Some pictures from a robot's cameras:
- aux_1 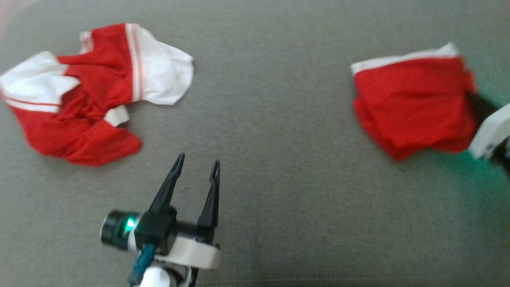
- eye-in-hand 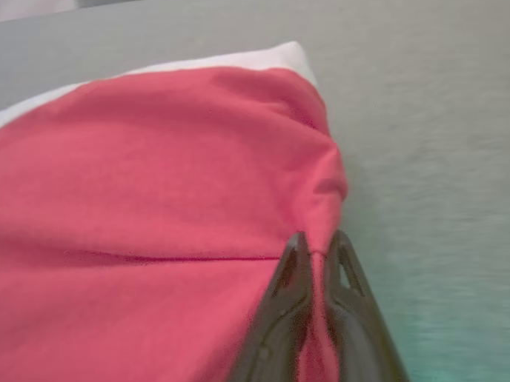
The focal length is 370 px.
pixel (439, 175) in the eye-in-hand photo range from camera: 14.8 cm.
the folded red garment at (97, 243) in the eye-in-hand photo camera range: 13.0 cm.
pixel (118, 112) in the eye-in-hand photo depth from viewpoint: 15.9 cm.
